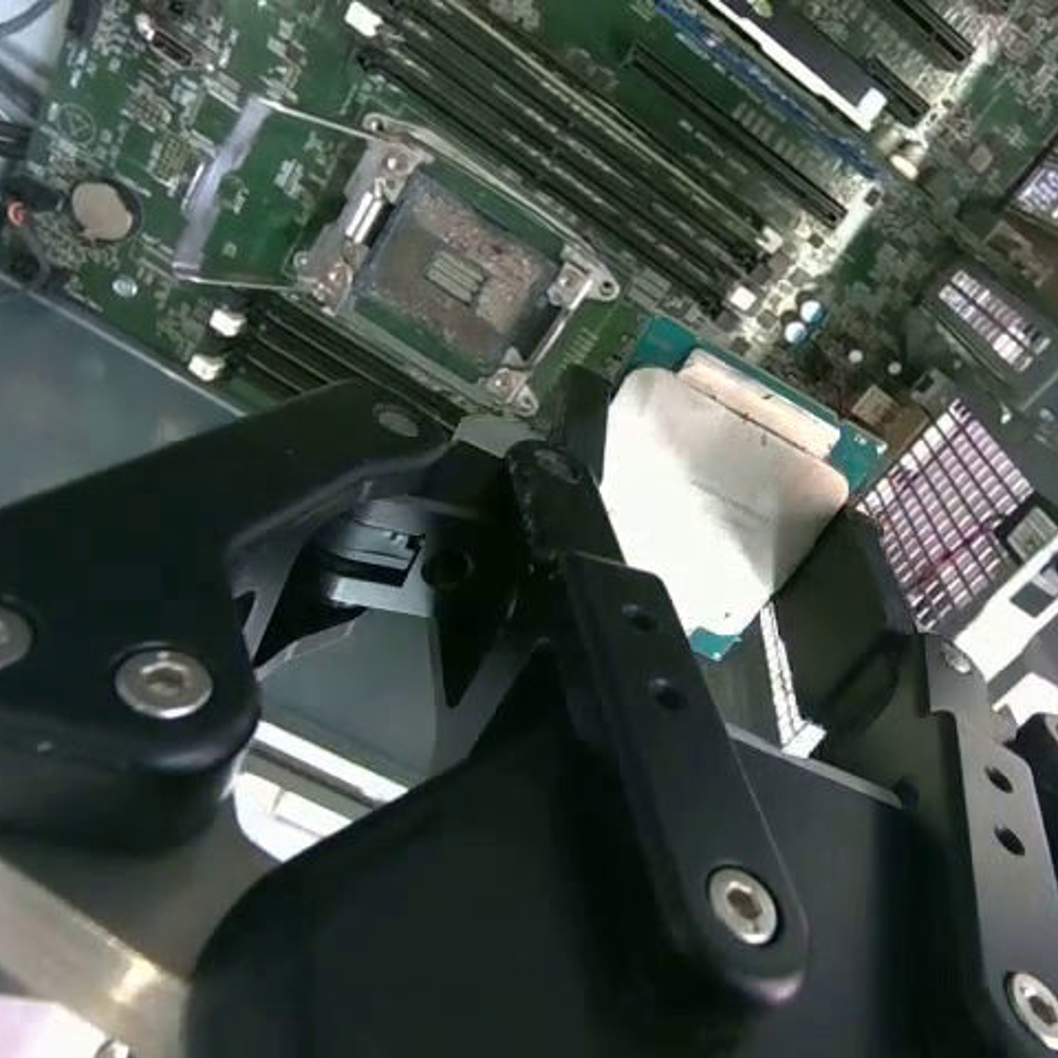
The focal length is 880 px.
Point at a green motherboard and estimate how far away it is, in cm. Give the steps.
Pixel: (607, 170)
Endpoints: (38, 217), (990, 217)
Apparent size = 990 - 38 = 952 px
True size ~ 33.4 cm
Depth = focal length * true size / apparent size = 880 * 33.4 / 952 = 30.9 cm
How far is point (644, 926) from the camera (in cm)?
6.2
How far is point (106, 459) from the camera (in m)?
0.28
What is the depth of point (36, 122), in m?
0.30
